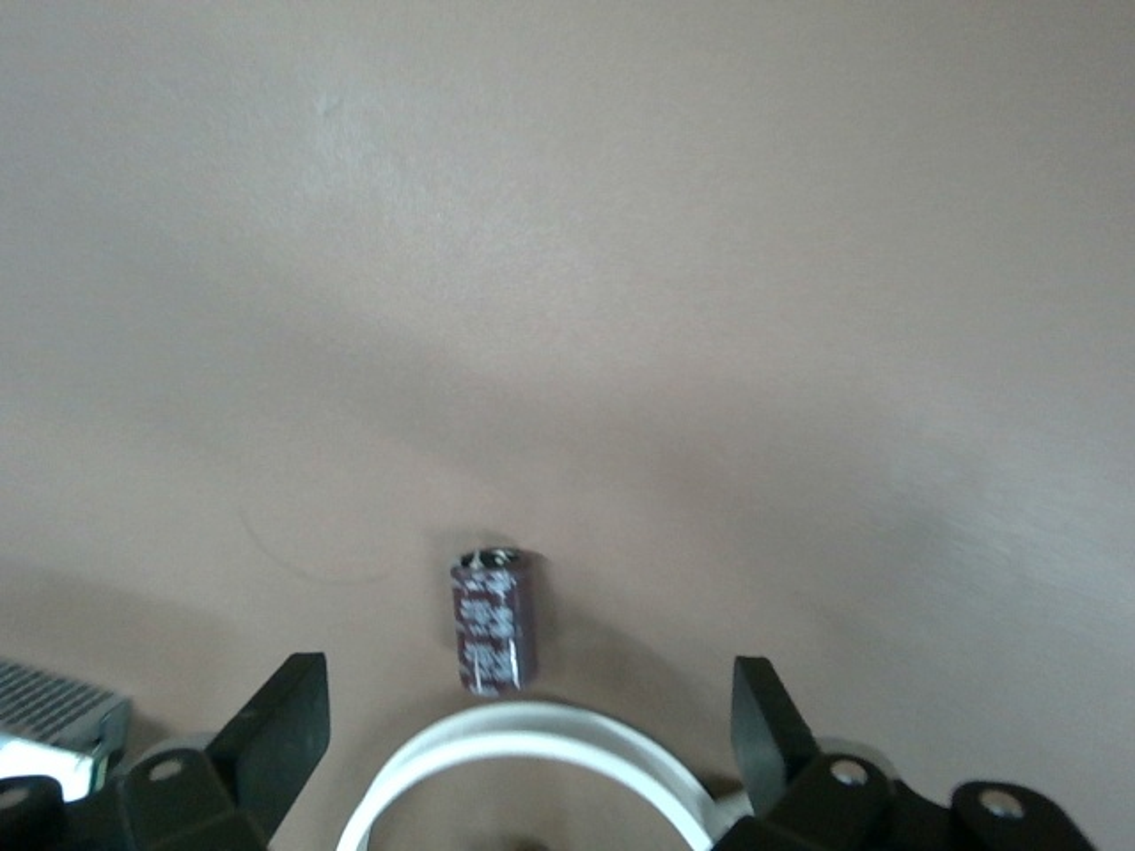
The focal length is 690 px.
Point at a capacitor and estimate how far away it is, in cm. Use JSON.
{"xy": [490, 617], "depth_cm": 24.5}
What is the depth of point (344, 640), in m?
0.279
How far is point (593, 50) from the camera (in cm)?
24.1
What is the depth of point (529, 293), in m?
0.254
